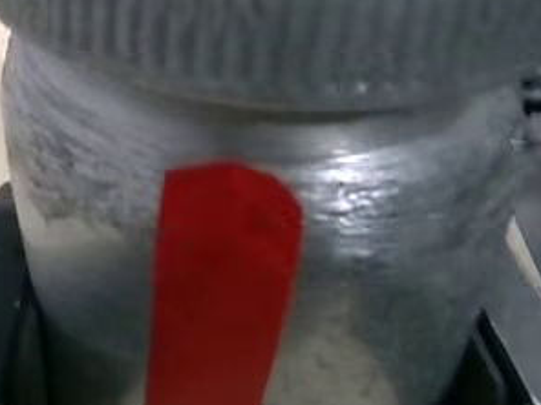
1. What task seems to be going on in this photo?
The camera is close up to a lidded container, perhaps to handle it, but the exact task isn't clear.
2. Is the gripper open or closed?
Can't tell from this view
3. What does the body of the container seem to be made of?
It seems to be made of clear or translucent plastic or glass.
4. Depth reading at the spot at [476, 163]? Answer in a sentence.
The distance from the camera to the spot at [476, 163] comes out to 0.059 m.
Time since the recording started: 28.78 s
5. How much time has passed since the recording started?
28.78 s
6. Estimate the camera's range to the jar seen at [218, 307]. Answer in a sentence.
The estimated depth of the jar seen at [218, 307] from the camera is 0.056 m.
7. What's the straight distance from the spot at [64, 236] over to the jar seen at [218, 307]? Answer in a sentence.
The actual distance between the spot at [64, 236] and the jar seen at [218, 307] is close to 0.014 m.
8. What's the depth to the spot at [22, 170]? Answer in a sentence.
Along the camera's viewing axis, the spot at [22, 170] is 0.058 m out.
